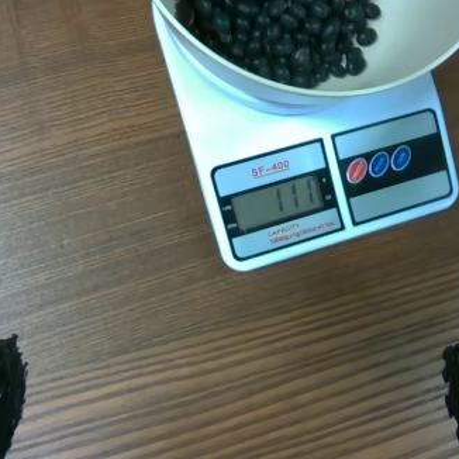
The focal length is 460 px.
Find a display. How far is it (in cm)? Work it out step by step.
Location: (290, 199)
Edges: (235, 216), (318, 189)
Span in the image = sqrt((318 - 235)^2 + (216 - 189)^2) = 87 px
Physical span: about 5.1 cm
Distance = focal length * physical span / span in the image = 460 * 5.1 / 87 = 27.0 cm
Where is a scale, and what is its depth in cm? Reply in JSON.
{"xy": [318, 176], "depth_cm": 26.5}
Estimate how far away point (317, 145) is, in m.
0.264
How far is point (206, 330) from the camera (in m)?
0.272
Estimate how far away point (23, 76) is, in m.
0.268
